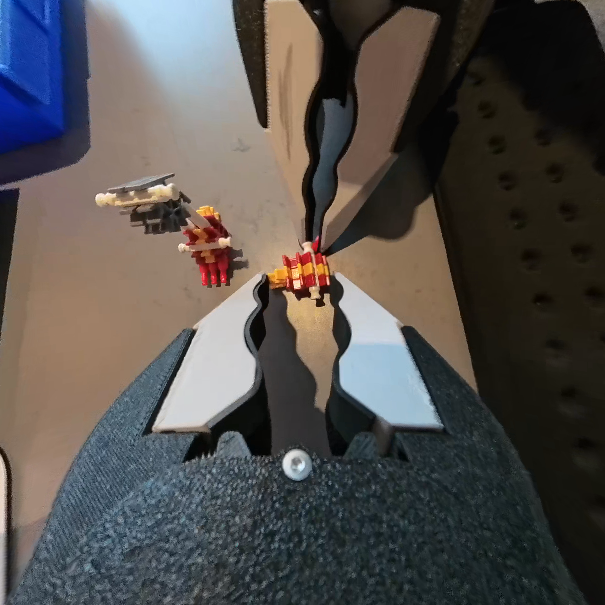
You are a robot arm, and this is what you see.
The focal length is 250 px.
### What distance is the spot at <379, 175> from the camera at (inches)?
4.7

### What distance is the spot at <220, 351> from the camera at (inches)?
3.3

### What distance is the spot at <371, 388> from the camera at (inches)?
2.8

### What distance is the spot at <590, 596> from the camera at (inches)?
4.1

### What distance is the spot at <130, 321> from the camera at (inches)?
6.8

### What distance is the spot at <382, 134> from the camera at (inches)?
4.2

